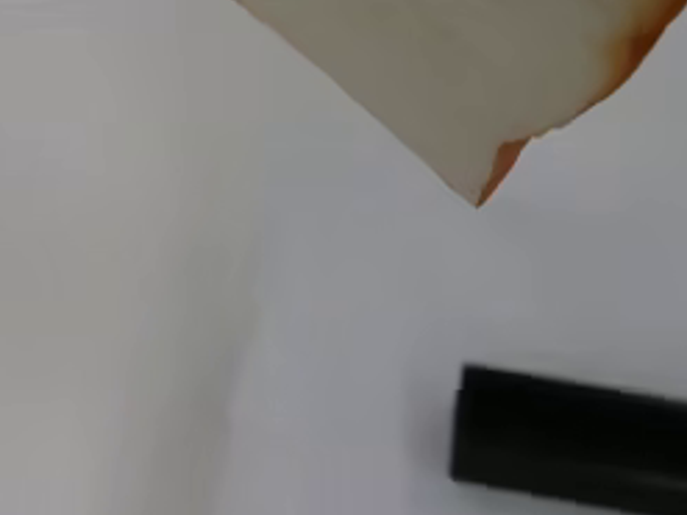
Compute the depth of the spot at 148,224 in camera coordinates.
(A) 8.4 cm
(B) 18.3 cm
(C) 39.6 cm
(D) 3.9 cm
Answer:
(C) 39.6 cm
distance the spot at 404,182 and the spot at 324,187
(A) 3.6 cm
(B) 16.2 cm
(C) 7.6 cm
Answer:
(A) 3.6 cm
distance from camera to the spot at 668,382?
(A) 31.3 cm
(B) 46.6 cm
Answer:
(A) 31.3 cm
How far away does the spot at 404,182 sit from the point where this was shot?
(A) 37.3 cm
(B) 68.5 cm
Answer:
(A) 37.3 cm
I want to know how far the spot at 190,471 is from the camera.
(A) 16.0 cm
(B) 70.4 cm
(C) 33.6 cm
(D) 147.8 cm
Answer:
(C) 33.6 cm
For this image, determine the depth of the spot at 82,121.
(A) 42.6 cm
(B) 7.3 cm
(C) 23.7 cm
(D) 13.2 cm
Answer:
(A) 42.6 cm
